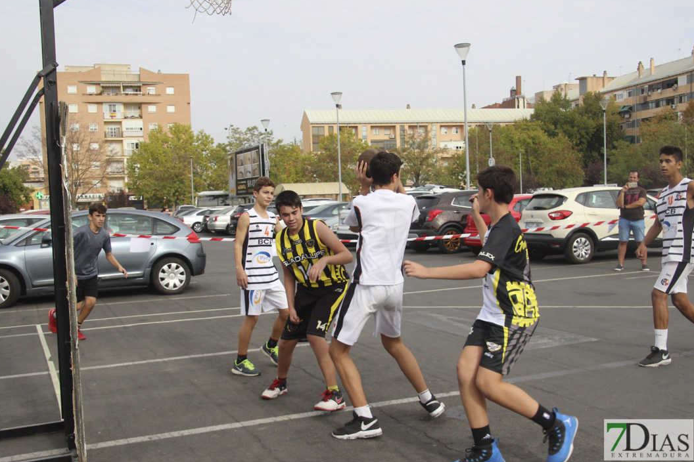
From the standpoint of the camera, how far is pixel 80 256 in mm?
7464

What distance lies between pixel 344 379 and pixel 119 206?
234 ft

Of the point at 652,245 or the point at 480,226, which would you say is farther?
the point at 652,245

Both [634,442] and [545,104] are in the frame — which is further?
[545,104]

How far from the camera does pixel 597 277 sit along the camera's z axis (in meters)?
11.5

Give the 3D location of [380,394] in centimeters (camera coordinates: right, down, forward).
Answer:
(27, 131, 498)

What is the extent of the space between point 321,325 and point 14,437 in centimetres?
222

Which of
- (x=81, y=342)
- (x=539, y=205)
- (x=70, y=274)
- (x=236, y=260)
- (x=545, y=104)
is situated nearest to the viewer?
(x=70, y=274)

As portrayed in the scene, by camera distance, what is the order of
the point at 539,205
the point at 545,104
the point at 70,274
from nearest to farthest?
the point at 70,274
the point at 539,205
the point at 545,104

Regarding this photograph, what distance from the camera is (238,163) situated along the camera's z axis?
43013 mm

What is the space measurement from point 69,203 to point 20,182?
213 feet

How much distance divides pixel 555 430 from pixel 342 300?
1677 mm

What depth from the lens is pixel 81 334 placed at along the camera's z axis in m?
7.62

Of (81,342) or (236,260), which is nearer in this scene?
(236,260)

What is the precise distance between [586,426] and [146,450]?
288cm

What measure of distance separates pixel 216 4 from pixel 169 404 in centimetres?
356

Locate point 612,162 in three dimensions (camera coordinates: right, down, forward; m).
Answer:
(29.63, -7.67, 69.03)

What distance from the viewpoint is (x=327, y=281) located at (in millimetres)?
4647

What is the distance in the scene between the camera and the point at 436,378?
17.5 ft

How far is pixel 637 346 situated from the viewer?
628cm

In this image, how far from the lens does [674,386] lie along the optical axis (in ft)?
16.0

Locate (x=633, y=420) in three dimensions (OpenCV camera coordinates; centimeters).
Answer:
(193, 127, 415)

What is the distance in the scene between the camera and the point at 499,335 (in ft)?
11.4
